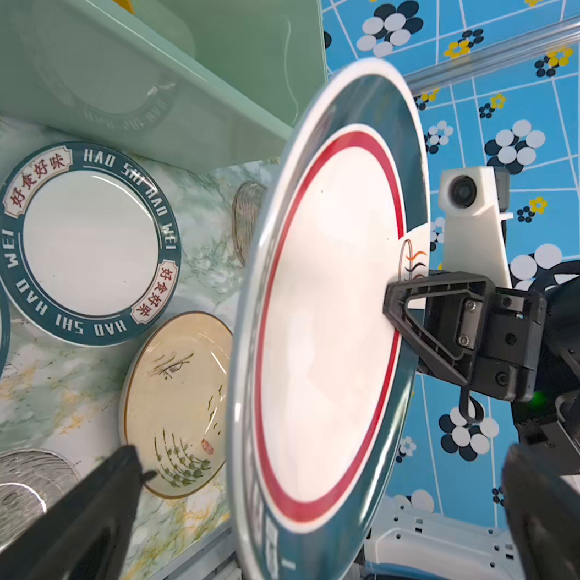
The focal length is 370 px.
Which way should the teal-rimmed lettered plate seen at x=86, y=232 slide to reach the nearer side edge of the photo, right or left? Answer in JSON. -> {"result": "left"}
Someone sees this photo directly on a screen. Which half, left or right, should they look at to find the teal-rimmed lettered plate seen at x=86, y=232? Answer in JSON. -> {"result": "left"}
